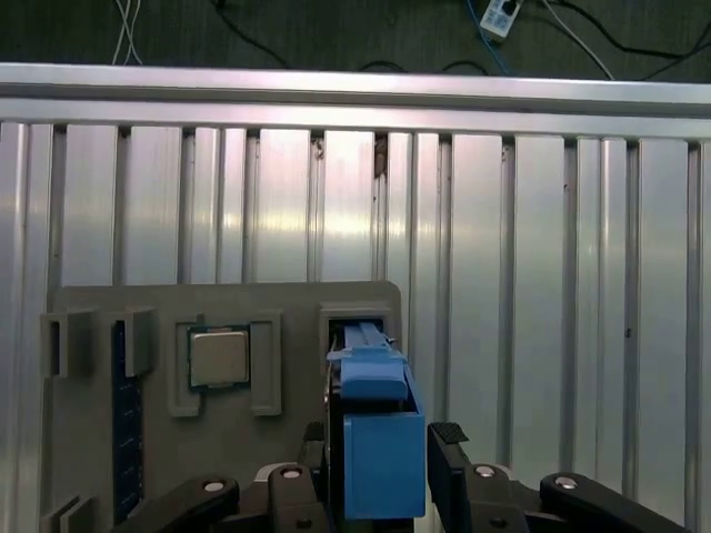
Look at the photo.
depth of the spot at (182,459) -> 10.2 inches
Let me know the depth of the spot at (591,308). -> 10.9 inches
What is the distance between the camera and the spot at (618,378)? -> 10.8 inches
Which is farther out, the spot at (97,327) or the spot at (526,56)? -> The spot at (526,56)
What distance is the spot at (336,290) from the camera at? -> 10.4 inches
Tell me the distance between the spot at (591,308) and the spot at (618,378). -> 1.9 inches
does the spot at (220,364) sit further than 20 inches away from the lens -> No
